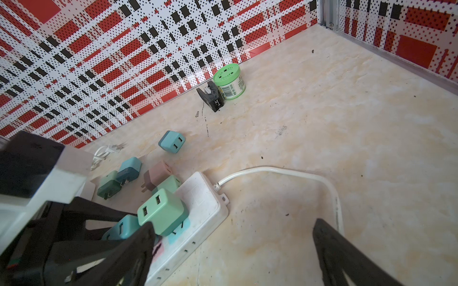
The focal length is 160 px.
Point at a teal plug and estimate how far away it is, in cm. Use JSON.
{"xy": [131, 166], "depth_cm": 35.6}
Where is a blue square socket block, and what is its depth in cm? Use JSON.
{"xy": [172, 140], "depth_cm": 34.8}
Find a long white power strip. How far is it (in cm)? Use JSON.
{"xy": [205, 204], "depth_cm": 21.2}
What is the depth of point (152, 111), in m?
0.558
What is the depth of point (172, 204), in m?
0.189
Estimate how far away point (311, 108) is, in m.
0.274
